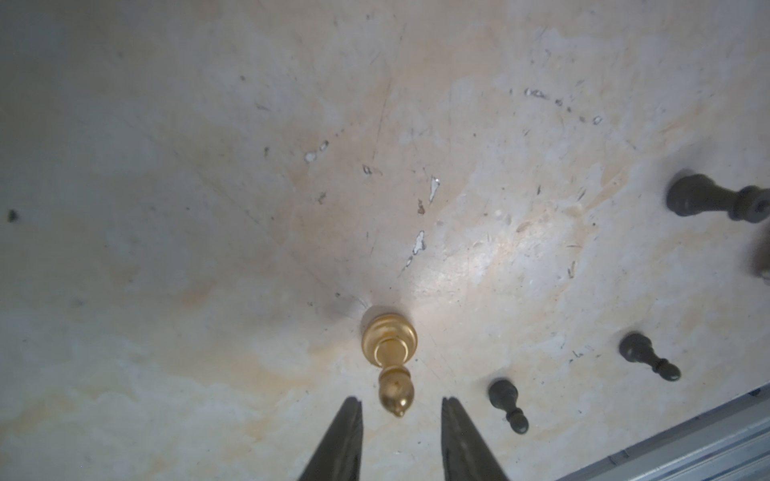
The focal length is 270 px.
Measured left/right from the fingertips, the black pawn at x=503, y=393 sits 5.7 centimeters right.
Only counting the approach direction, the black pawn at x=503, y=393 is forward of the fingertip plane by 3.0 centimeters.
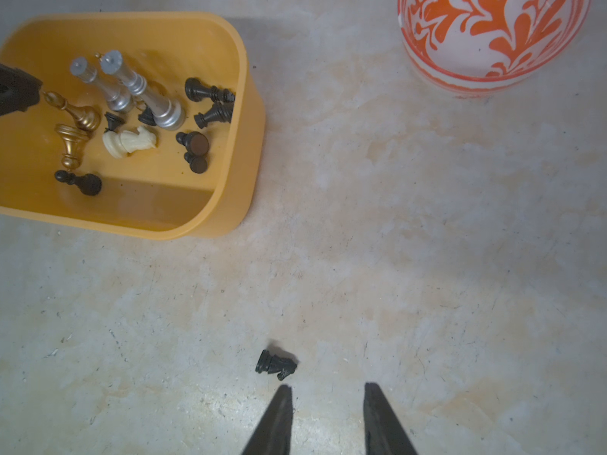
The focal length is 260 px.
Measured left/right from the fingertips, the orange-and-white patterned bowl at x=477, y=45 sits 11.9 centimeters right.
Only counting the approach direction, the orange-and-white patterned bowl is forward of the fingertip plane by 19.2 centimeters.
